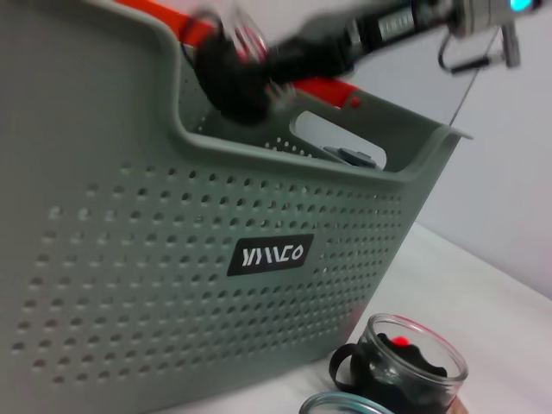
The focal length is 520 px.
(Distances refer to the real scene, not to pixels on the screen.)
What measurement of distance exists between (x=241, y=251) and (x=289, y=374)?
14.7cm

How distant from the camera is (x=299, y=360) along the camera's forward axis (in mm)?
362

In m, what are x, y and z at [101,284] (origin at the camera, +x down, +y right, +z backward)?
(0.030, -0.069, -0.215)

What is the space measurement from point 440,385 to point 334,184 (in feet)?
0.537

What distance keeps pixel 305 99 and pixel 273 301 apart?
0.825 ft

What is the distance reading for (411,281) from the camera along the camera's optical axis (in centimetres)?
65.8

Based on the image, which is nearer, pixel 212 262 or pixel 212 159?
pixel 212 159

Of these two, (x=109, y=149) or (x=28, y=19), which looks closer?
(x=28, y=19)

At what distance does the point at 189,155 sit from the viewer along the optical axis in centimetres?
21.0

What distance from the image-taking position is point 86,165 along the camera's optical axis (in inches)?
7.36

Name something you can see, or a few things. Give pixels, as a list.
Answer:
- dark cup (234, 72)

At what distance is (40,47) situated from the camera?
0.159 m

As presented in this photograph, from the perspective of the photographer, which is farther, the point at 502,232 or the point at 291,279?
the point at 502,232

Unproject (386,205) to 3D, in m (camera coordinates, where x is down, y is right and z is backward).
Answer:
(-0.003, 0.075, -0.338)

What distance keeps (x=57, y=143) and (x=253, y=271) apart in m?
0.126

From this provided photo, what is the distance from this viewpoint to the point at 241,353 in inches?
11.89

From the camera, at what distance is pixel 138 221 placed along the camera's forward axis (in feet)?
0.695

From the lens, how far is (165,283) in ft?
0.777
